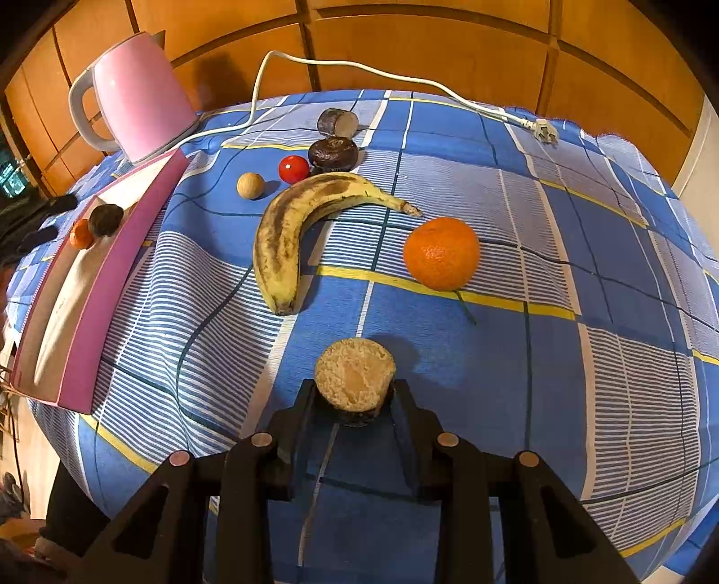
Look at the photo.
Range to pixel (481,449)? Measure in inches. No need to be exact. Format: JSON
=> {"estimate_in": 4}
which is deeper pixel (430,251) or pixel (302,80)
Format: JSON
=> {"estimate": "pixel (302,80)"}
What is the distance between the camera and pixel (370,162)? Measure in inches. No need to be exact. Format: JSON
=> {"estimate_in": 9}
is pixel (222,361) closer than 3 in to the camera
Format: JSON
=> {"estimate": false}
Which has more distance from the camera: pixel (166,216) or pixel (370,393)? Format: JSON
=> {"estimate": "pixel (166,216)"}
